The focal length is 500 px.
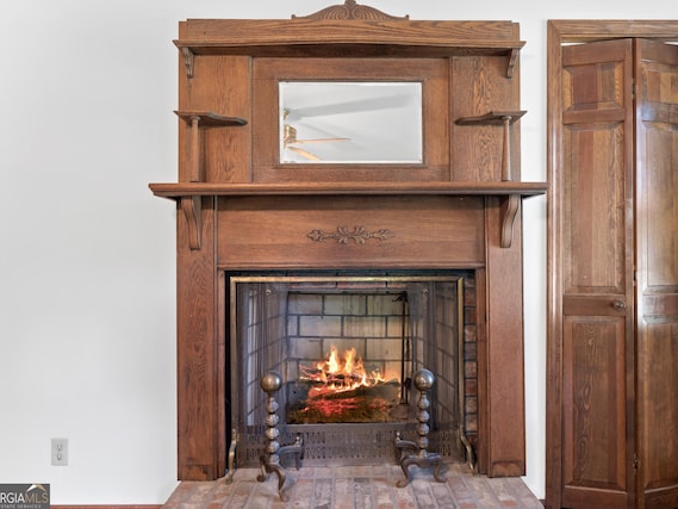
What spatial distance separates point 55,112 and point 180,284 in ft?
2.98

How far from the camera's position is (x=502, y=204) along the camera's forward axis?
187 cm

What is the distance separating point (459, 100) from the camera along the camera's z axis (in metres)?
1.89

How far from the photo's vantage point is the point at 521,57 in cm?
202

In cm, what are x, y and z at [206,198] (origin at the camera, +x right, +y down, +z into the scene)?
(-49, -21, 189)

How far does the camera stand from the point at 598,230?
6.62 feet

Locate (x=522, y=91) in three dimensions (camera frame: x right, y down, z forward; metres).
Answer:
(0.75, -0.67, 2.03)

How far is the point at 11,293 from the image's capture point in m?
2.10

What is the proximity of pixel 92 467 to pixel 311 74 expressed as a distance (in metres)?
1.80

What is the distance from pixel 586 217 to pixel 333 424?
1.33 m

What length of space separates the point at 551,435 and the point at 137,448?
1683mm

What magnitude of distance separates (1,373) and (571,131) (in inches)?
99.7

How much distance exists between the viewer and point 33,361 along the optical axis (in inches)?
82.3

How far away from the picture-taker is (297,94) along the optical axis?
6.34 feet

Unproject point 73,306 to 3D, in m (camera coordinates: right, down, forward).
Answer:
(-1.08, 0.21, 2.08)

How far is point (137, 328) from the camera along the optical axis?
208 centimetres

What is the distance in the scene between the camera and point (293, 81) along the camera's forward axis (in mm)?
1931

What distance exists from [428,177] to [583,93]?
77 cm
